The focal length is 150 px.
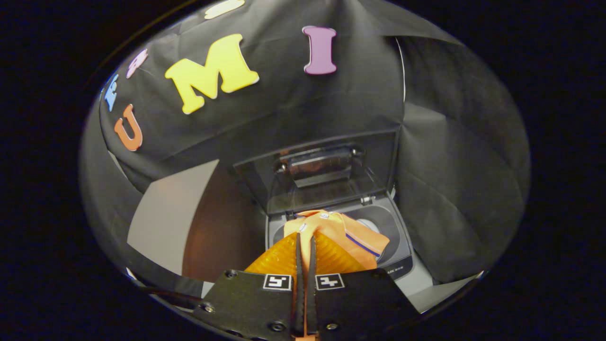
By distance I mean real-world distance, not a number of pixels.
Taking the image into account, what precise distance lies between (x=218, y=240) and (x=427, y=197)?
2.777ft

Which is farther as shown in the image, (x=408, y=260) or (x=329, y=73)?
(x=329, y=73)

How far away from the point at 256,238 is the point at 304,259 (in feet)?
1.226

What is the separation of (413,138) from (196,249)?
2.668ft

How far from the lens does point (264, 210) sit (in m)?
0.400

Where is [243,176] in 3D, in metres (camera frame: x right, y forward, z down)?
(-0.141, 0.315, 0.011)

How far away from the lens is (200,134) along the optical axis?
537 mm

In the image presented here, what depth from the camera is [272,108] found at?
56.2 cm

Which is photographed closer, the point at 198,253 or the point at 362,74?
the point at 198,253

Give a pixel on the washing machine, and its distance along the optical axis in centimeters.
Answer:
(400, 258), 25.8 centimeters

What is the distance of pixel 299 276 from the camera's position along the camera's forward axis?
2.80 inches

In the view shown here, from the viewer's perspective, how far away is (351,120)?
665mm

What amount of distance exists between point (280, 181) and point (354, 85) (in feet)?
1.851

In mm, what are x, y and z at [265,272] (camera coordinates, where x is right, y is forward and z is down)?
(-26, 73, 72)

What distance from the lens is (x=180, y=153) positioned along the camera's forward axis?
0.559 metres

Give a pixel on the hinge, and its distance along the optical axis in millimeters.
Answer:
[365,199], 398 millimeters

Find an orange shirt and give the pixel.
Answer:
(339, 232)

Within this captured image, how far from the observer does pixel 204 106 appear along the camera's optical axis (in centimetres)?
45.3

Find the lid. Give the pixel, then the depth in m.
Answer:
(322, 170), 0.325 m

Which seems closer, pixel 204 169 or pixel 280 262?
pixel 280 262

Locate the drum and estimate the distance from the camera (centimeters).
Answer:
(374, 222), 42.0 centimeters

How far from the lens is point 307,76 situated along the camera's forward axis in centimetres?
49.2
